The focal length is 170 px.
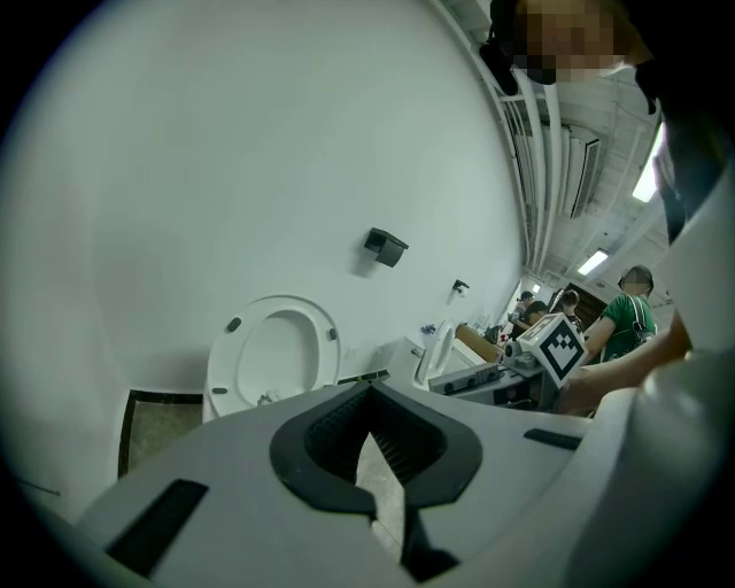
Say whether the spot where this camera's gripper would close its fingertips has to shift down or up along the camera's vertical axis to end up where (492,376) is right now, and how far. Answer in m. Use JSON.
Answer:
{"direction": "down", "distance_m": 0.057}

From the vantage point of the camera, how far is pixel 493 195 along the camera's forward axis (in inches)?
51.85

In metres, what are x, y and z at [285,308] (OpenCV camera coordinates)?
(-0.202, 0.035, 0.411)

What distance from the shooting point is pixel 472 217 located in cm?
124.8

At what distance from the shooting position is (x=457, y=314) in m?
1.855

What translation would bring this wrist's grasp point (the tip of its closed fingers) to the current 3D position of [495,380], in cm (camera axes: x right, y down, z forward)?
(16.3, 6.0, 7.4)

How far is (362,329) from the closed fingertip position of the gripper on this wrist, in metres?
0.965

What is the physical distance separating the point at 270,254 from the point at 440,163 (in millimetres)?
1036

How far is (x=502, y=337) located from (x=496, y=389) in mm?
2614

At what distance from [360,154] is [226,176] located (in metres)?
0.504

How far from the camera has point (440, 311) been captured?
1575 mm

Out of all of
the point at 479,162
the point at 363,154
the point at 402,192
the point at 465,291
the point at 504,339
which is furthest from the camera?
the point at 504,339

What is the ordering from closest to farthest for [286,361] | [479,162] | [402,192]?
[286,361]
[402,192]
[479,162]

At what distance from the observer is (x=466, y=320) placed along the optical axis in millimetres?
2158

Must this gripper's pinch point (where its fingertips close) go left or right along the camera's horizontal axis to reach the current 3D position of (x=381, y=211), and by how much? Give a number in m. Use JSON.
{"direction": "right", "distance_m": 0.067}

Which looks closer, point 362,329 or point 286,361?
point 286,361

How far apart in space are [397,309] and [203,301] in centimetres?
106.6

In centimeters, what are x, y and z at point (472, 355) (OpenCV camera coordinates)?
(119.1, 68.3, 170.8)

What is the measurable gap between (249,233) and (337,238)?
343 millimetres

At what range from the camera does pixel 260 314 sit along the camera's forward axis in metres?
0.378

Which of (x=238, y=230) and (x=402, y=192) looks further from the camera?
(x=402, y=192)

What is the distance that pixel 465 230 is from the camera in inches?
49.51

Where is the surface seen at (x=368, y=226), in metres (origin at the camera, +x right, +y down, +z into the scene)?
(0.009, -0.315, 0.774)

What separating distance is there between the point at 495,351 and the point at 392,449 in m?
2.435

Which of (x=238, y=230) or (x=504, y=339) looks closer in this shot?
(x=238, y=230)

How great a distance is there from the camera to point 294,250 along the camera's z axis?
0.640 metres

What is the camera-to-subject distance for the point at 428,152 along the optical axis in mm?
756
